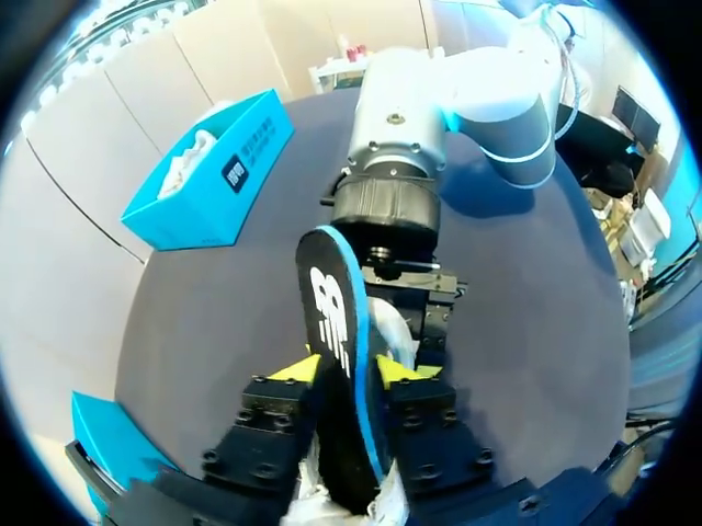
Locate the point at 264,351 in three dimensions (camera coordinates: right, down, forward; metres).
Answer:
(-0.103, 0.101, 0.258)

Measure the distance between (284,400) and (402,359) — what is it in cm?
8.4

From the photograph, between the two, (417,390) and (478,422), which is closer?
(417,390)

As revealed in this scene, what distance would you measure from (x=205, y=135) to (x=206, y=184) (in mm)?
309

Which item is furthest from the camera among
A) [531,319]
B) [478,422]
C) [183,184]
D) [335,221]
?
[183,184]

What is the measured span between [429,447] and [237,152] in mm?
445

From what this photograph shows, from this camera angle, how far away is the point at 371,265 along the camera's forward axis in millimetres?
171

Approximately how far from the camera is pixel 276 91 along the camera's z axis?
1796 mm

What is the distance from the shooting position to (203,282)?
0.338 m

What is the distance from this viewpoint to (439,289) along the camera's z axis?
162 mm

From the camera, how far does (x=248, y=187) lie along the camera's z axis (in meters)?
0.381

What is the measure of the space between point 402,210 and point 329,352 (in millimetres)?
82

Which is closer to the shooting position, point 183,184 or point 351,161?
point 351,161

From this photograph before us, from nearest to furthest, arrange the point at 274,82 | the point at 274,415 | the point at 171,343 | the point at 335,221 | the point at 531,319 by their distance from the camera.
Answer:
the point at 274,415 < the point at 335,221 < the point at 531,319 < the point at 171,343 < the point at 274,82

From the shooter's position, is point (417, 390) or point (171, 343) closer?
point (417, 390)

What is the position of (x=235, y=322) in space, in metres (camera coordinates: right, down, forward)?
(-0.157, 0.075, 0.286)

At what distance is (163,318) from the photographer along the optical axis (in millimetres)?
325

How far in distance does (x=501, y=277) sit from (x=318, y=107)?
664 millimetres

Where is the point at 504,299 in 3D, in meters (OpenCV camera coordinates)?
(0.176, 0.036, 0.220)

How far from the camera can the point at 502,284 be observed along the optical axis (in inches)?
8.99

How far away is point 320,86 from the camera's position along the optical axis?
126.4 cm

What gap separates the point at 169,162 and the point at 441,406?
2.265ft

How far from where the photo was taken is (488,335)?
208mm
